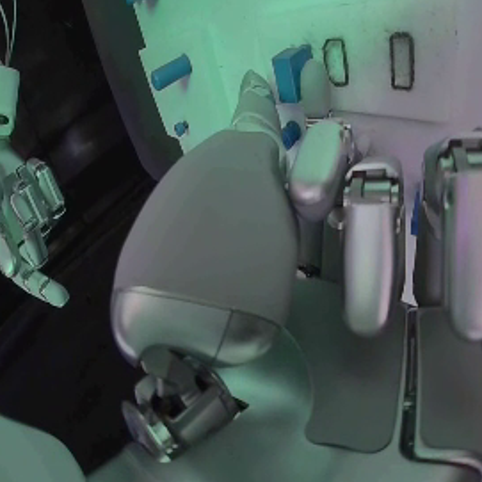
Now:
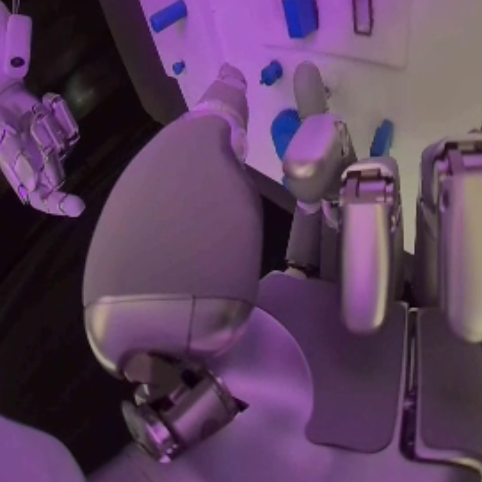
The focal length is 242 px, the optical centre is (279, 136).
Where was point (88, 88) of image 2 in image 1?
[86, 140]
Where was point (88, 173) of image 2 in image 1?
[83, 229]
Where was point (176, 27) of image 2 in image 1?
[179, 85]
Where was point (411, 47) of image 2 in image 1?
[454, 99]
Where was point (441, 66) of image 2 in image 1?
out of view
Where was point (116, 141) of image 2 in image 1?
[114, 198]
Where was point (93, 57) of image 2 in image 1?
[92, 112]
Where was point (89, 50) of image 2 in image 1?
[88, 104]
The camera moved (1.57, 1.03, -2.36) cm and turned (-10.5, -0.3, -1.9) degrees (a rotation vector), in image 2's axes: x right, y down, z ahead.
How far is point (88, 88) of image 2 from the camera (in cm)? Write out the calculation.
In image 1: (86, 140)
Lens distortion: too large to triangulate
Estimated depth ≈ 96.9 cm
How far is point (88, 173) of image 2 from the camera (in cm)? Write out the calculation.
In image 1: (83, 229)
Lens distortion: too large to triangulate
Estimated depth ≈ 98.1 cm
